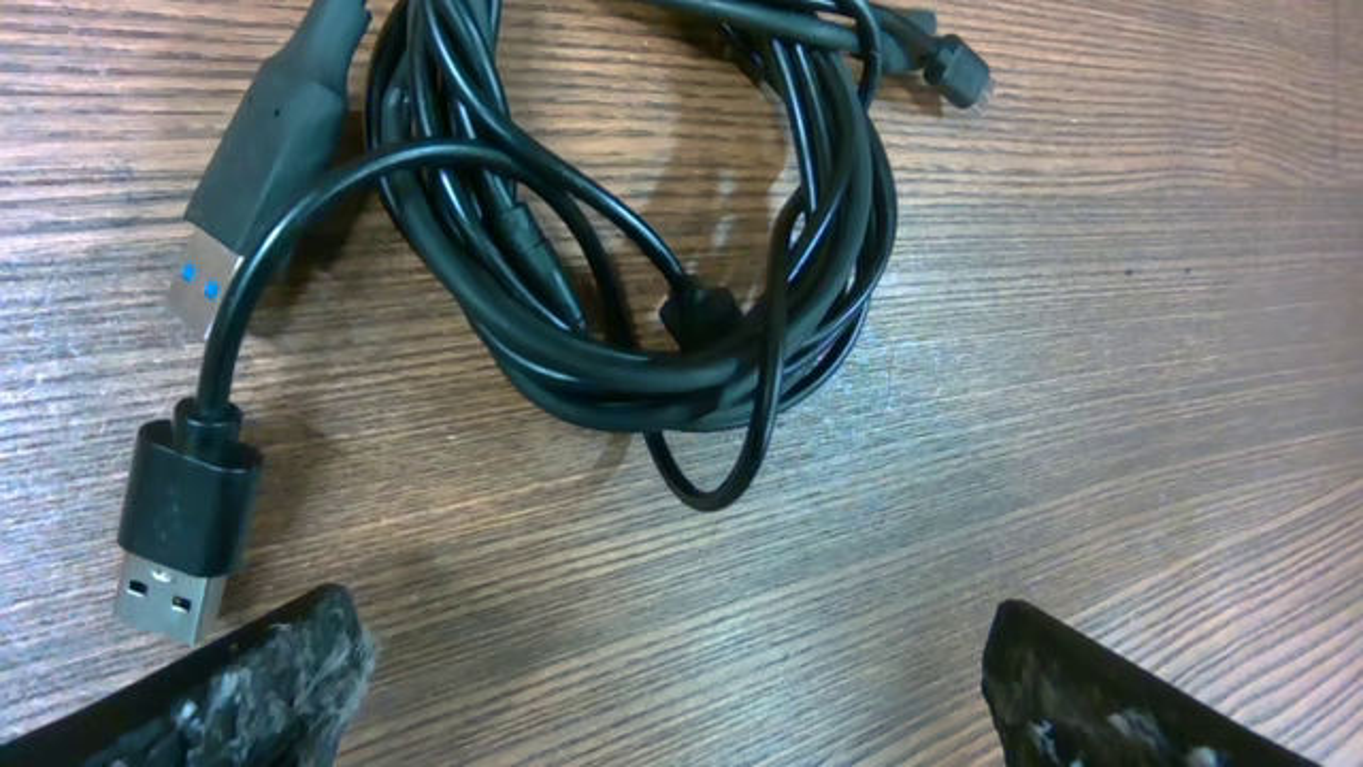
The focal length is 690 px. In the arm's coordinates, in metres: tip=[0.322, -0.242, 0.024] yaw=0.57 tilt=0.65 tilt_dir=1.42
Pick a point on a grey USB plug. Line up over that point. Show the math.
Grey USB plug: pixel (267, 158)
Spot straight below the gripper: (589, 570)
Gap right in the image ≈ -0.050 m
Gap up in the image ≈ 0.062 m
Image right, in the arm's axes = (cos(yaw), sin(yaw)) = (cos(0.57), sin(0.57)) = (0.842, 0.540)
Image up, in the arm's axes = (-sin(yaw), cos(yaw)) = (-0.540, 0.842)
Move = gap right × image right + gap up × image up = -0.050 × (0.842, 0.540) + 0.062 × (-0.540, 0.842) = (-0.076, 0.025) m
Goal = tip + move = (0.322, -0.242) + (-0.076, 0.025) = (0.246, -0.217) m
Length of the move = √((-0.076)² + 0.025²) = 0.080 m
Lined up already (within 0.02 m)? 0.080 ≥ 0.02, so no
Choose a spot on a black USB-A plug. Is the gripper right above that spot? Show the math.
Black USB-A plug: pixel (182, 523)
Spot straight below the gripper: (589, 570)
Gap right in the image ≈ -0.059 m
Gap up in the image ≈ 0.015 m
Image right, in the arm's axes = (cos(yaw), sin(yaw)) = (cos(0.57), sin(0.57)) = (0.842, 0.540)
Image up, in the arm's axes = (-sin(yaw), cos(yaw)) = (-0.540, 0.842)
Move = gap right × image right + gap up × image up = -0.059 × (0.842, 0.540) + 0.015 × (-0.540, 0.842) = (-0.058, -0.019) m
Goal = tip + move = (0.322, -0.242) + (-0.058, -0.019) = (0.264, -0.261) m
Length of the move = √((-0.058)² + (-0.019)²) = 0.061 m
Lined up (within 0.02 m)? 0.061 ≥ 0.02, so no
